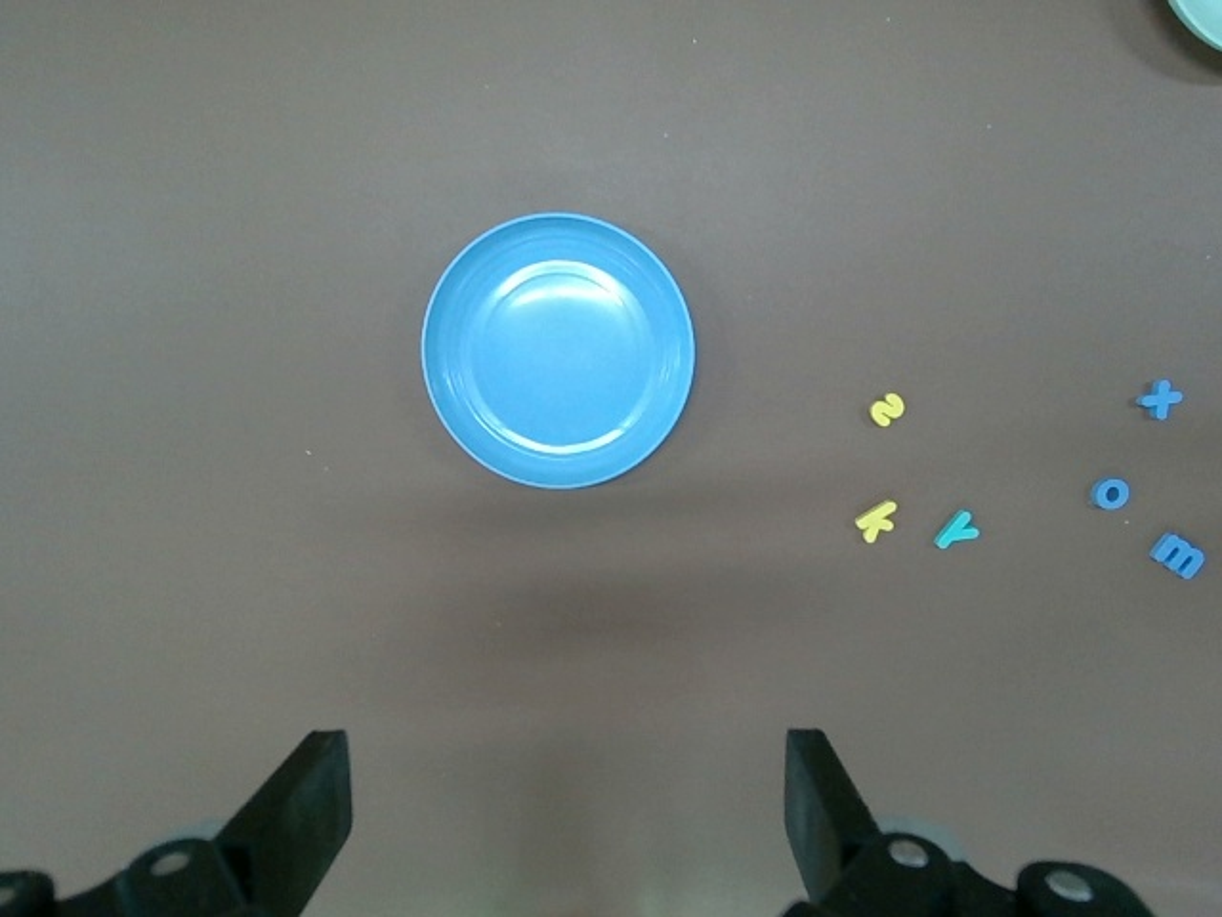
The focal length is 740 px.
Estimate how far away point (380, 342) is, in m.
0.559
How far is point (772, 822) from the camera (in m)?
0.633
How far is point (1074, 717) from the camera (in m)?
0.611
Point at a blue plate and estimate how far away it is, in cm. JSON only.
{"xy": [562, 352], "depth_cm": 55.4}
